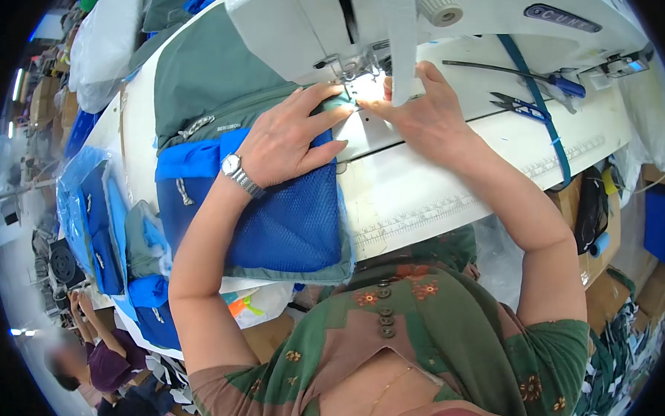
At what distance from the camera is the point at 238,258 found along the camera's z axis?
0.964 feet

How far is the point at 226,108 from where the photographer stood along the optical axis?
282 millimetres

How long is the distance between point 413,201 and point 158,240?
0.43 meters

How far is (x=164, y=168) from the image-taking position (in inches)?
11.09

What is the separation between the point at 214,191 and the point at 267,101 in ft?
0.45

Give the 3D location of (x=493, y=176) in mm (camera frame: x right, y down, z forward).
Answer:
(170, -33, 198)

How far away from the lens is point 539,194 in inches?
7.49

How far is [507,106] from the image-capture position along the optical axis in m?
0.21

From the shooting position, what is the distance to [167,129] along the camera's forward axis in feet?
0.91

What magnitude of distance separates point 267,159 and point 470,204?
0.24 meters

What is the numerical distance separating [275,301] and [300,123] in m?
0.50

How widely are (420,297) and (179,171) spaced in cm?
35.6

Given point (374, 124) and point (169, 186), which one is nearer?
point (374, 124)

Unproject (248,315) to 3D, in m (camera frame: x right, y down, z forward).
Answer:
(-0.270, 0.343, 0.640)

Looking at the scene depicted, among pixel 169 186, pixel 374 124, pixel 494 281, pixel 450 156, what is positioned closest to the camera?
pixel 450 156

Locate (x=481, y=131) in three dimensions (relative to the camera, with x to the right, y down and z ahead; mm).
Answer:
(183, -94, 228)

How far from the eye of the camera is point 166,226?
299 millimetres

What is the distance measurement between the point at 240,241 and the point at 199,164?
0.12m

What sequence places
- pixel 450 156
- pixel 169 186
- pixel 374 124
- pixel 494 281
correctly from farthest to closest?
pixel 494 281
pixel 169 186
pixel 374 124
pixel 450 156

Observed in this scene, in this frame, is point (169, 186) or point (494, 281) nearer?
point (169, 186)

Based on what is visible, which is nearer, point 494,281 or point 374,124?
point 374,124

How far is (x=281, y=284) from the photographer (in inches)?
21.89

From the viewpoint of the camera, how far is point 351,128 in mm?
263
